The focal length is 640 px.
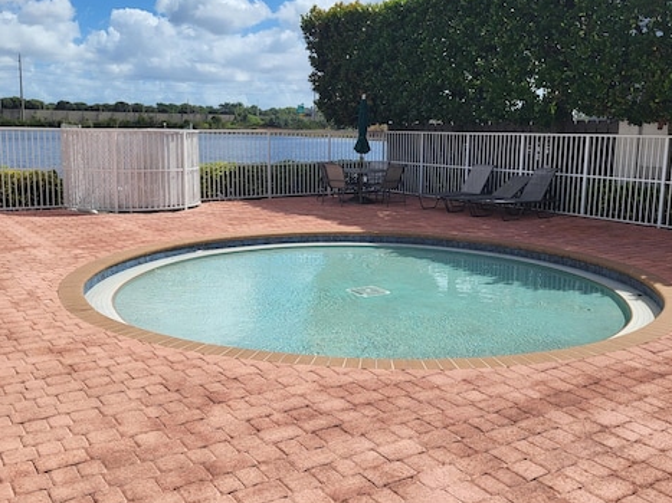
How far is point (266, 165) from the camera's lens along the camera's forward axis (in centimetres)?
1711

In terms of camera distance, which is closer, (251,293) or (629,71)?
(251,293)

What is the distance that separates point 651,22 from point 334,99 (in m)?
10.1

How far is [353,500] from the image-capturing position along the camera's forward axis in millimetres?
3274

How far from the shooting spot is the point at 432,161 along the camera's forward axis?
56.8 feet

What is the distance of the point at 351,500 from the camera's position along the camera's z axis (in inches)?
129

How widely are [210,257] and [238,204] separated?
5.40 meters

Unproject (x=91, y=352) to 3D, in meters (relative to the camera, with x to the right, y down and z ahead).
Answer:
(-2.02, 0.84, 5.34)

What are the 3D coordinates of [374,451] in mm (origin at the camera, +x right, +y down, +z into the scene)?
(224, 1155, 3765)

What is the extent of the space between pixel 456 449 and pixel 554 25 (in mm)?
12641

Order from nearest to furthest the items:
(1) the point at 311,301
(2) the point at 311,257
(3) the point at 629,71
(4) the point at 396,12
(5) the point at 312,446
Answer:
(5) the point at 312,446
(1) the point at 311,301
(2) the point at 311,257
(3) the point at 629,71
(4) the point at 396,12

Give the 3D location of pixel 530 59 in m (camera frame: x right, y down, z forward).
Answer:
(4.50, -4.46, 14.71)

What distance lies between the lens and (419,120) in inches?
717

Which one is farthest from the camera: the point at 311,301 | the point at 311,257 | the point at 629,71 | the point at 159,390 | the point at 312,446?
the point at 629,71

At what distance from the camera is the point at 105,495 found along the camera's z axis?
3288 mm

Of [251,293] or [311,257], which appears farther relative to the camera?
[311,257]

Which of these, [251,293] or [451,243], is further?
[451,243]

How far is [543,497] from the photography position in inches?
132

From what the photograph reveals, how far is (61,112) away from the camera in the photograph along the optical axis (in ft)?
175

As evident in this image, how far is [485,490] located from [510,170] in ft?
41.9

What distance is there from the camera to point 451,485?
3.43 meters

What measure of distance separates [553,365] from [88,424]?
11.5 feet

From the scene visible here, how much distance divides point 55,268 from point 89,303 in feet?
5.62
